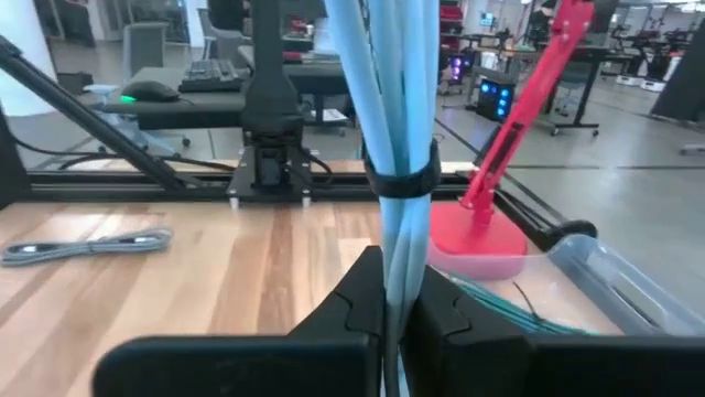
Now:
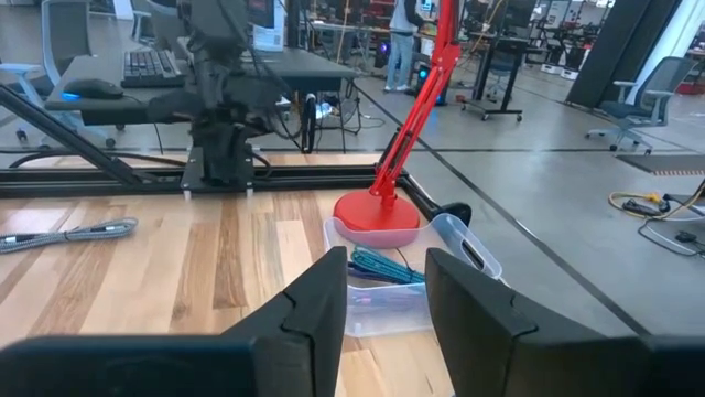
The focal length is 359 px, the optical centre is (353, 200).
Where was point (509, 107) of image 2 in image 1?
[583, 121]
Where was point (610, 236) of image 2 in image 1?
out of view
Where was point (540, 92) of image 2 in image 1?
[617, 105]
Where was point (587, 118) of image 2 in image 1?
[679, 132]
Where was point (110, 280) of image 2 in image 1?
[131, 306]
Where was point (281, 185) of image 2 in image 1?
[343, 195]
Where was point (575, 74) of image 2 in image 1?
[660, 85]
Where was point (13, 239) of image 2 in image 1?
[33, 249]
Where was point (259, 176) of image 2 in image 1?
[317, 184]
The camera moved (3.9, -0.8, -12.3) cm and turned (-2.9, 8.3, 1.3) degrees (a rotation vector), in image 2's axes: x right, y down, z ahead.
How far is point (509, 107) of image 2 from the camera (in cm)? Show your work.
Match in image 1: (583, 121)
Lens distortion: small
Corrected for the turn = (583, 121) rotated by (2.9, -8.3, -1.3) degrees = (516, 104)
Parallax in x = 516 - 509 = 7 px, too small to triangulate
Depth by eye ≈ 504.3 cm
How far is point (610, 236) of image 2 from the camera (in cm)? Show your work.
Match in image 1: out of view, so can't triangulate
Depth by eye ≈ 242.6 cm
